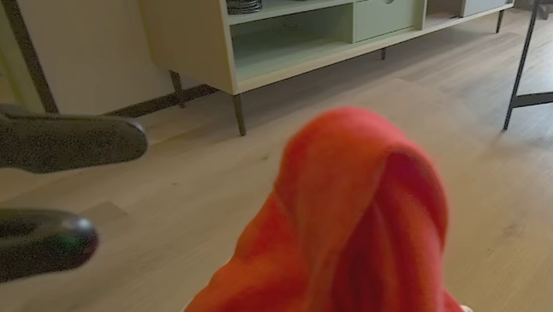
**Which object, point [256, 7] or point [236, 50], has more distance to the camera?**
Point [236, 50].

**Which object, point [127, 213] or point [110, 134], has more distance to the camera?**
Point [127, 213].

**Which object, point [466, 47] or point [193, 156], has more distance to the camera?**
Point [466, 47].

